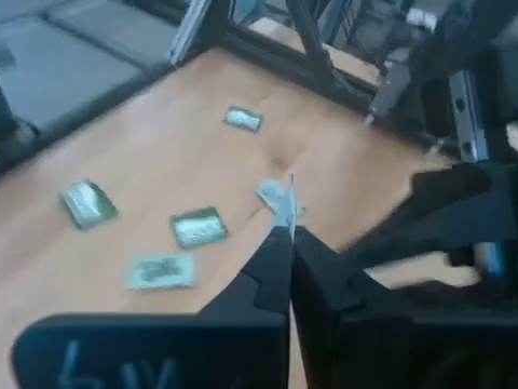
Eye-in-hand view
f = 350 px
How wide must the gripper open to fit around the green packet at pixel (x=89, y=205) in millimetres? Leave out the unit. 38
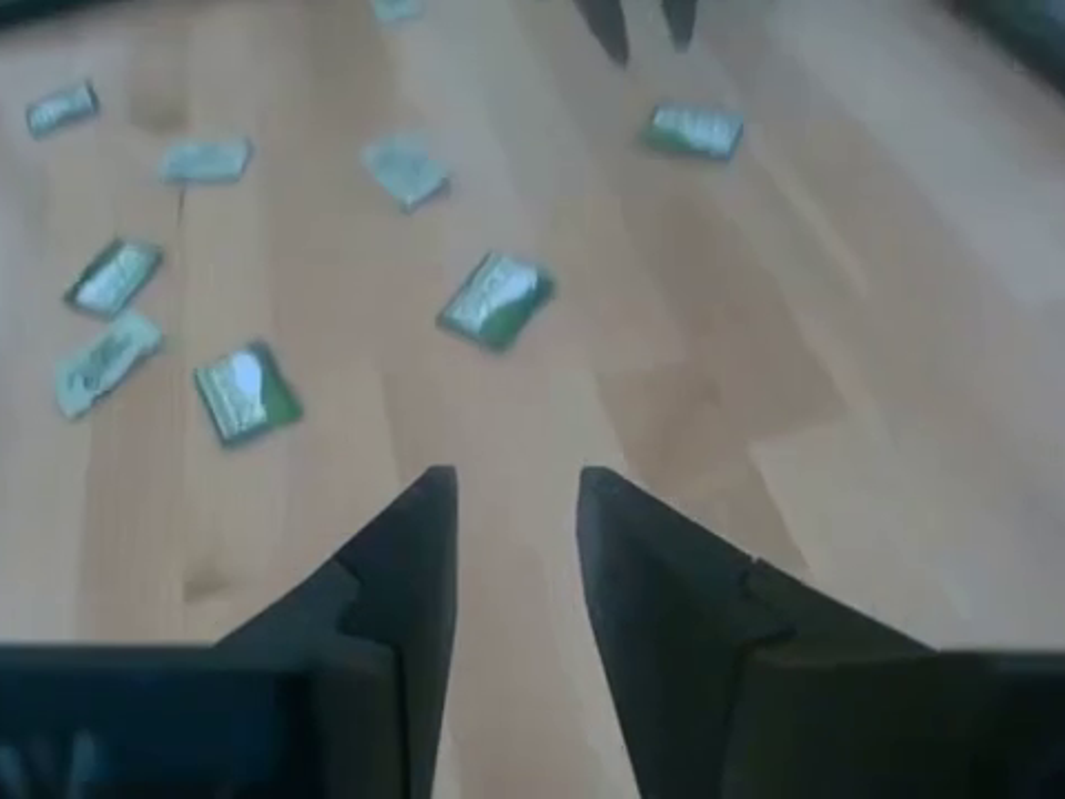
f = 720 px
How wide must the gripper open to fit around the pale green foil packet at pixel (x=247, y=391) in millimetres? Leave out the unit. 38
